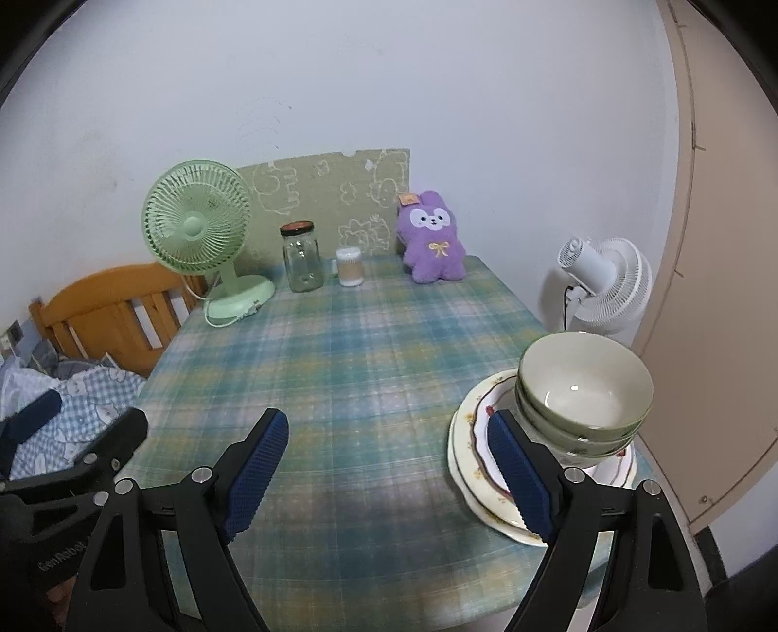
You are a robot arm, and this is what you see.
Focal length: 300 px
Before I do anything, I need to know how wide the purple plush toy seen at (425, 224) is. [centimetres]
12 centimetres.
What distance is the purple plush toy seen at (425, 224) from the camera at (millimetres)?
604 millimetres.
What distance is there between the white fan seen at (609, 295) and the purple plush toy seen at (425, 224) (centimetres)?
51 centimetres.
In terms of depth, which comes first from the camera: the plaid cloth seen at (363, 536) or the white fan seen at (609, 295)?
The plaid cloth.
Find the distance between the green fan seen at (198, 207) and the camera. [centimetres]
39 centimetres.
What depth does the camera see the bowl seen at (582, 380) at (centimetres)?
24 centimetres.
